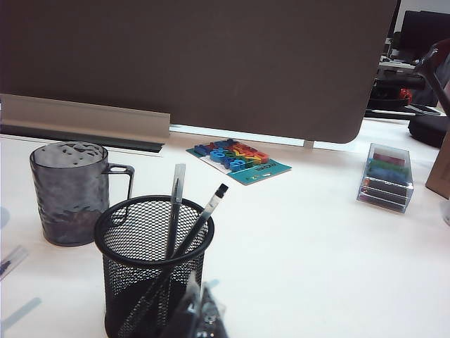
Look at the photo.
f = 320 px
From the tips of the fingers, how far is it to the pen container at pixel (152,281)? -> Approximately 14.3 cm.
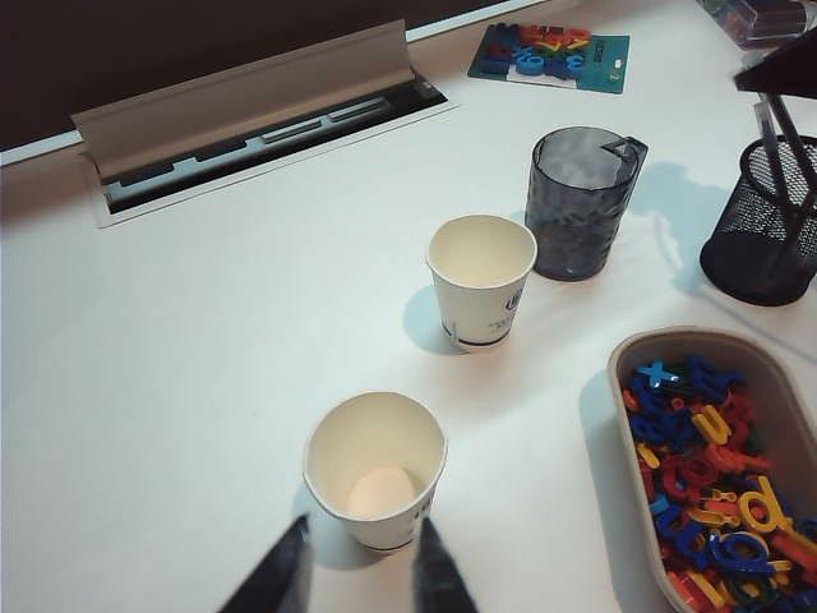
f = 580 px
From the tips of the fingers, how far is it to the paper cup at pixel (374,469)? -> Approximately 28.7 cm.
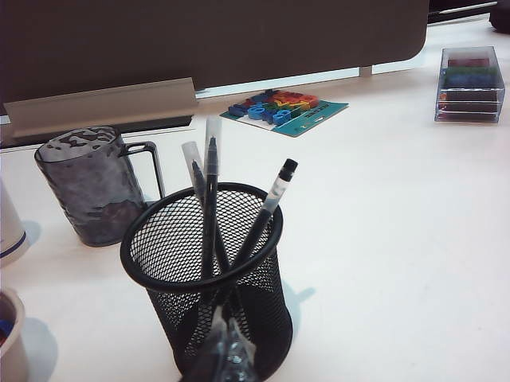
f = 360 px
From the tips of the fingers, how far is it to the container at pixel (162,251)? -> Approximately 14.8 cm.
